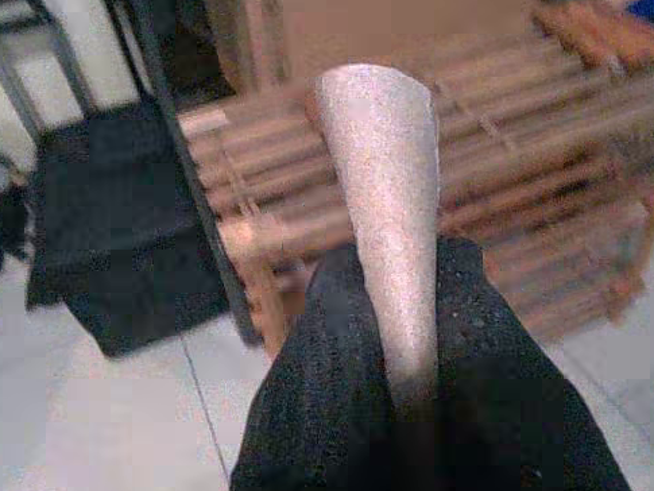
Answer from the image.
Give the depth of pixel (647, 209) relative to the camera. 663 mm
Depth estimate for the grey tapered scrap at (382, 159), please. 87 mm
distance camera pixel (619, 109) 509 mm
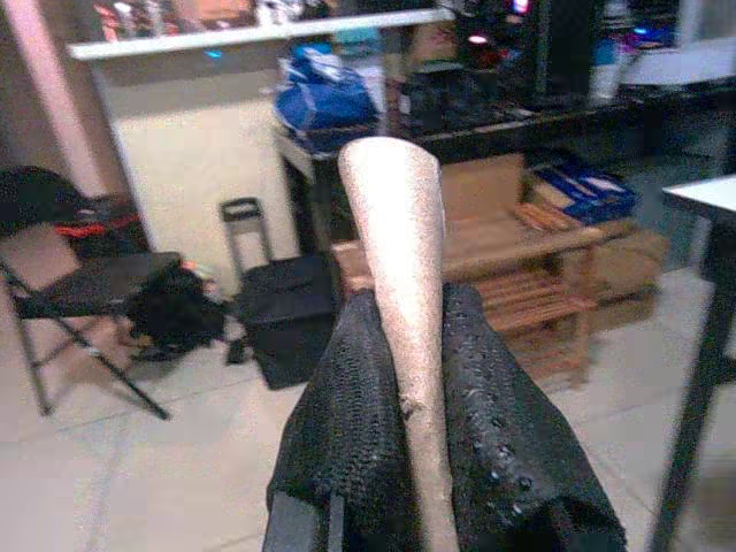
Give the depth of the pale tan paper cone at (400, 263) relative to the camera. 88 mm
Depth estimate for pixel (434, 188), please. 106 mm
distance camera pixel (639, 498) 882 mm
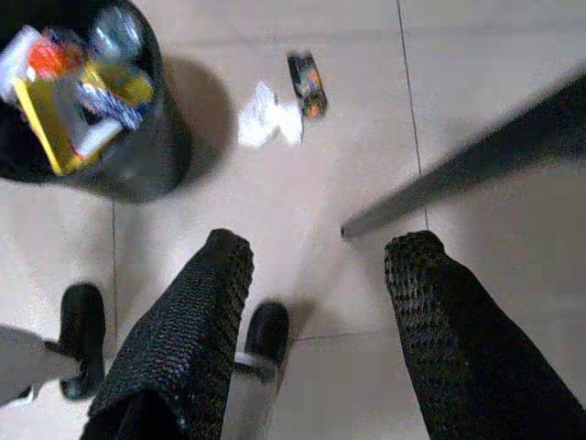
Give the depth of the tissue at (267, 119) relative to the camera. 634 mm
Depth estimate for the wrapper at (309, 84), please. 633 mm
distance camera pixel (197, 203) 621 mm
